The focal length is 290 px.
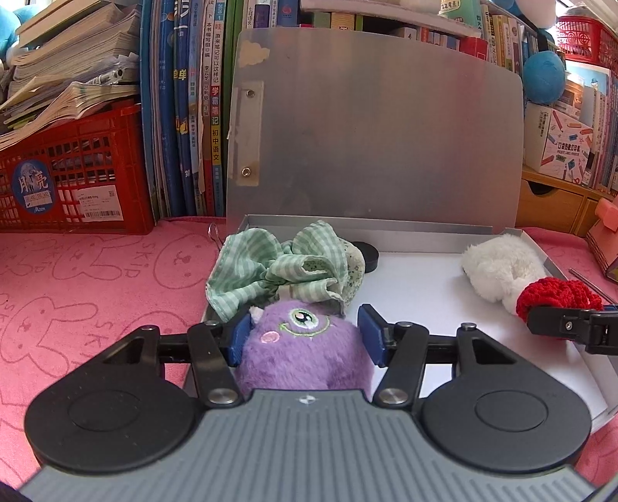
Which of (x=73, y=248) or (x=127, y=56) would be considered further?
(x=73, y=248)

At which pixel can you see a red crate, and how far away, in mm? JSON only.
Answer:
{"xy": [70, 178], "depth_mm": 243}

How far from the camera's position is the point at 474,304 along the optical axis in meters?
0.211

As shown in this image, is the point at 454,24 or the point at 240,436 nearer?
the point at 240,436

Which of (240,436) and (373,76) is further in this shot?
(373,76)

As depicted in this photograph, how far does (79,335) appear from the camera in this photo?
0.511 feet

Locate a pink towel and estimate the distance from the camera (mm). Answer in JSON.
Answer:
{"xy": [97, 278], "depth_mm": 210}

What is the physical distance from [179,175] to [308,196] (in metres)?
0.141

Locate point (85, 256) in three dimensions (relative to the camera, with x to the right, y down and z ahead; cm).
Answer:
(-23.2, 1.5, 23.3)

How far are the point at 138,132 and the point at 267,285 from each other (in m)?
0.212

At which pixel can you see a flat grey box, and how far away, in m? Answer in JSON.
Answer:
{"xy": [421, 228], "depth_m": 0.259}

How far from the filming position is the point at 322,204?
10.74 inches

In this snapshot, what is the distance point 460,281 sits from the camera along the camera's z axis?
235 millimetres

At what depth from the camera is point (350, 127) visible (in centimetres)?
25.5

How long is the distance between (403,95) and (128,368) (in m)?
0.291

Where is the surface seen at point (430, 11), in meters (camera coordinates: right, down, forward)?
(0.141, -0.267, 0.229)

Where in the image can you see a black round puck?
[369,257]

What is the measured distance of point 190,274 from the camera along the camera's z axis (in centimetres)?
22.9

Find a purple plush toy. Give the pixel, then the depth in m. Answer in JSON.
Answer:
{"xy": [305, 348], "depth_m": 0.113}

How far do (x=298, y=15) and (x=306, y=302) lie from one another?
0.272m

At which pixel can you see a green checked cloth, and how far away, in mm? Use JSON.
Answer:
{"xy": [278, 267], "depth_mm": 161}

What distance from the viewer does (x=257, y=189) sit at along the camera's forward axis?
0.261m

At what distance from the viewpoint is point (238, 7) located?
0.208 meters
